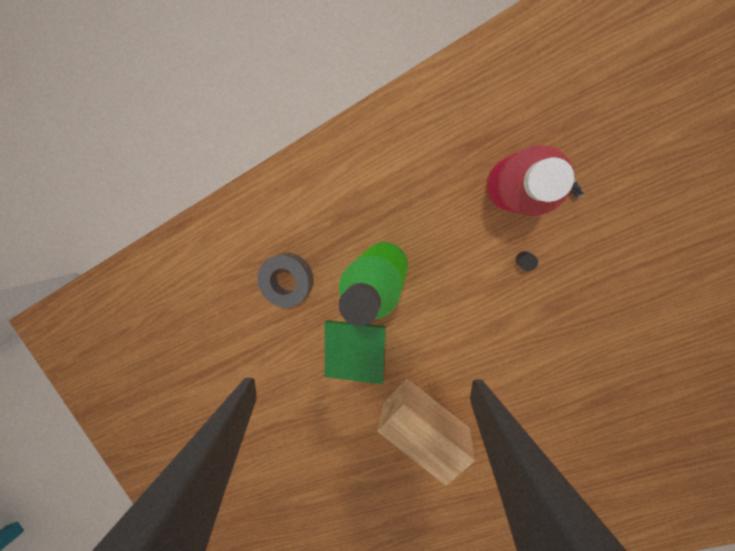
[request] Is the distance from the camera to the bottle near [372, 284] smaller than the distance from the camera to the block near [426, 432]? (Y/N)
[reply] Y
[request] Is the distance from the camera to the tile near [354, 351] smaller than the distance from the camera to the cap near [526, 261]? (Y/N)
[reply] N
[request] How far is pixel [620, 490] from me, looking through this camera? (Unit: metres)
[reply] around 0.412 metres
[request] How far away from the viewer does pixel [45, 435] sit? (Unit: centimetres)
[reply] around 148.3 centimetres
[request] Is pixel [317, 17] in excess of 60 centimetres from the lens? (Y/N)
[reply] Y
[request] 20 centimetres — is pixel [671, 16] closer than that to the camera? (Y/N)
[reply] N
